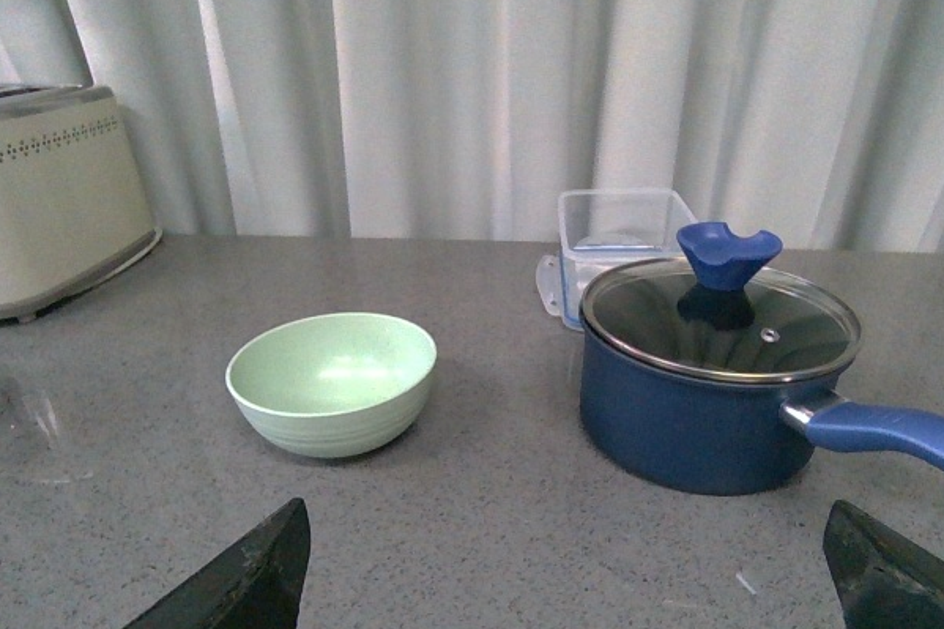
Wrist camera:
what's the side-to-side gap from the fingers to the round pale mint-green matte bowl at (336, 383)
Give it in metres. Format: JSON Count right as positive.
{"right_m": -0.133}
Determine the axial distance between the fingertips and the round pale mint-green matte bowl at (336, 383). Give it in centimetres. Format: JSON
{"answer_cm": 32.3}
